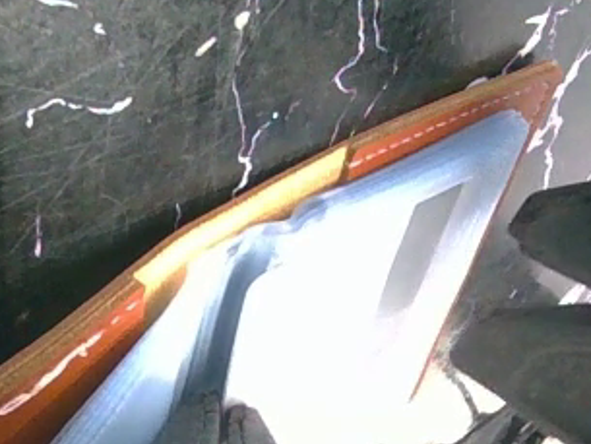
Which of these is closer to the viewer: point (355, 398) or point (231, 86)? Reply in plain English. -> Checking point (355, 398) against point (231, 86), the one with less depth is point (231, 86).
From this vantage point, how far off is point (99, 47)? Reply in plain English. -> The distance from the camera to point (99, 47) is 86mm.
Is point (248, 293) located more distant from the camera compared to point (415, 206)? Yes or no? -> No
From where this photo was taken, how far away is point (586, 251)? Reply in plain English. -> Point (586, 251) is at a depth of 182mm.
